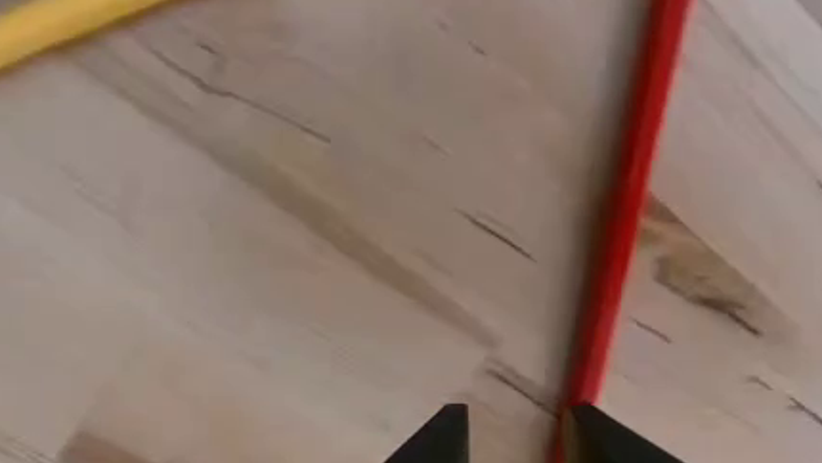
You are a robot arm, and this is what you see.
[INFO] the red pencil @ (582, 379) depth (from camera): 5.6 inches
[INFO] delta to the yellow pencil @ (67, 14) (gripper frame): 3.2 inches to the left / 2.7 inches up / 1.0 inches forward
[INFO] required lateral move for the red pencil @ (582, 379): Right
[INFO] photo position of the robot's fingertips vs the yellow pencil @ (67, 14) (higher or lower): Lower
